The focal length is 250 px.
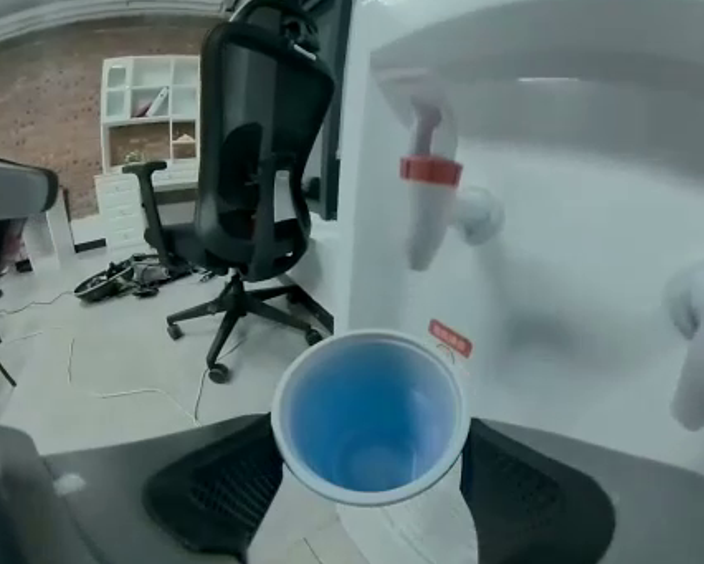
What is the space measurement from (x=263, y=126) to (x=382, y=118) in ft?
2.190

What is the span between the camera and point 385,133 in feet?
0.457

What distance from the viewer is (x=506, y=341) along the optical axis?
0.113 meters

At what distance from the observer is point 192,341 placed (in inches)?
37.13

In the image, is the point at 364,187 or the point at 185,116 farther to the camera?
the point at 185,116

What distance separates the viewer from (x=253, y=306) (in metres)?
0.982

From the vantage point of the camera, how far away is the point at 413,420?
9.4 cm

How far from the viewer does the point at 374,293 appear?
180 millimetres

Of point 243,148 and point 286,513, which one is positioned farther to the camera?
point 243,148

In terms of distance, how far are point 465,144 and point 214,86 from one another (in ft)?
2.064

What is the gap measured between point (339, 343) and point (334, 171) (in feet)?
4.653

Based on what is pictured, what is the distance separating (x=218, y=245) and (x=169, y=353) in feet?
1.891

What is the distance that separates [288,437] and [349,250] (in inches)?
4.80

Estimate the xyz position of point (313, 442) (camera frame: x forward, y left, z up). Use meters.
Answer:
(0.092, 0.017, -0.066)

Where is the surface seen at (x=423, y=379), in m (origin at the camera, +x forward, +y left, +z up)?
(0.093, -0.029, -0.039)

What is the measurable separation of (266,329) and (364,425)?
103.1 cm

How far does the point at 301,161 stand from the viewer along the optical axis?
82.6 cm

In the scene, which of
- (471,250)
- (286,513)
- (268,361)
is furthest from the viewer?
(268,361)

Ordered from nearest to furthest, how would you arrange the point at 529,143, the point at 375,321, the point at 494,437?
the point at 494,437
the point at 529,143
the point at 375,321

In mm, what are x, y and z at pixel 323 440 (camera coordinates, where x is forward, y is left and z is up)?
(95, 13, -68)

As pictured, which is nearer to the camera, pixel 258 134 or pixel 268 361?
pixel 258 134

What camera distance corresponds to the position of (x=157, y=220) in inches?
25.96

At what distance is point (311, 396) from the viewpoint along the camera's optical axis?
0.096m
